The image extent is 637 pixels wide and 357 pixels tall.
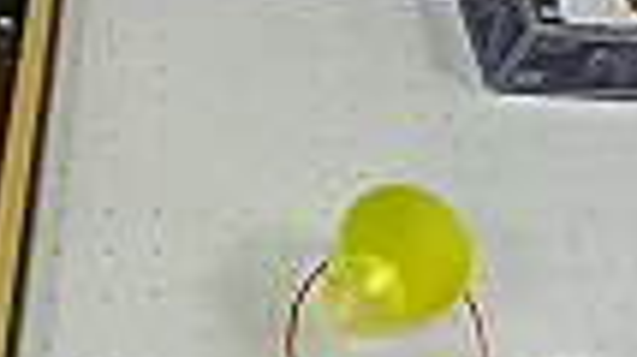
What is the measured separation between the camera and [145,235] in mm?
327

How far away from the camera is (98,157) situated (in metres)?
0.344

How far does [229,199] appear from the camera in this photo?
34.5 cm

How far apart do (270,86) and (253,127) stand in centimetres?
3.7

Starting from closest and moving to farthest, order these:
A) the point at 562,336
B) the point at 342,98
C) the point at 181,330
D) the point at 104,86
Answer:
the point at 181,330 < the point at 562,336 < the point at 104,86 < the point at 342,98

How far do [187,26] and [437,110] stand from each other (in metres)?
0.190

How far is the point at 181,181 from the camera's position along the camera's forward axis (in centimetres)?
34.6

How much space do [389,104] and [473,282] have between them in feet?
0.474

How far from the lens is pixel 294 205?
35.1cm

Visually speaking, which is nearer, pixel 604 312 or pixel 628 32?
pixel 604 312

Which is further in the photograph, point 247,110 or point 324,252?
point 247,110

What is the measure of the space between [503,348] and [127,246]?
0.772ft

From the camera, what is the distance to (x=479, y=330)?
33.1 centimetres

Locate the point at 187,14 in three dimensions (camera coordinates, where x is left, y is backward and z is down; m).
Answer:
(0.092, -0.404, -0.117)

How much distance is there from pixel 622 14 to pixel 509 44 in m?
0.091

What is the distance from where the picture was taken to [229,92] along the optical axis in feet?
1.250

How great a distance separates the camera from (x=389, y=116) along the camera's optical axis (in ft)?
1.296

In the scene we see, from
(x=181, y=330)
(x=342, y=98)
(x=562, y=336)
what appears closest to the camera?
(x=181, y=330)

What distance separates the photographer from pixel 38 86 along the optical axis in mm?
343

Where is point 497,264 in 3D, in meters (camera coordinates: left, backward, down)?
(-0.122, -0.354, 0.059)

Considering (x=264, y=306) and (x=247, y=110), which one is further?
(x=247, y=110)

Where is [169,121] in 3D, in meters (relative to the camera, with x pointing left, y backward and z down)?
(0.095, -0.363, -0.036)

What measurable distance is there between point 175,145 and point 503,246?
228mm
